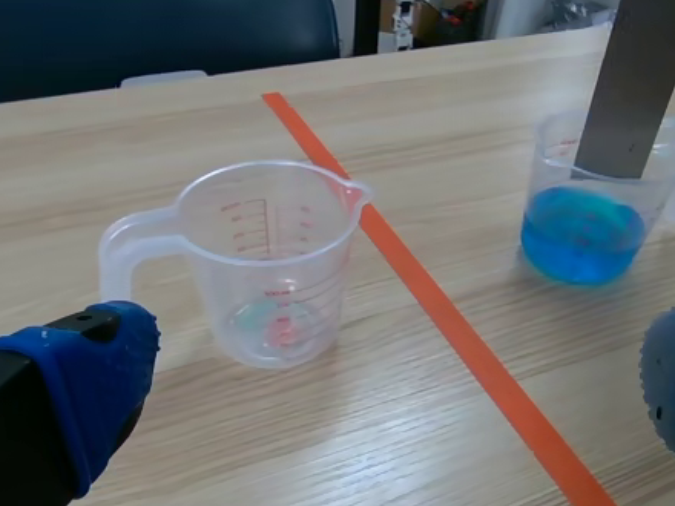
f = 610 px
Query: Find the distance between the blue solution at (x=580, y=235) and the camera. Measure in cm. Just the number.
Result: 36.7
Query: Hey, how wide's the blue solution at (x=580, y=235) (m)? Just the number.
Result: 0.072
